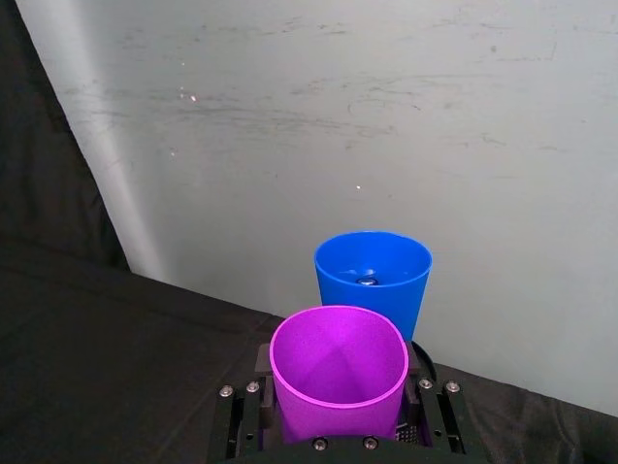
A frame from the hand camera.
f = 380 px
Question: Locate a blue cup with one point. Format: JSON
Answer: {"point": [372, 275]}

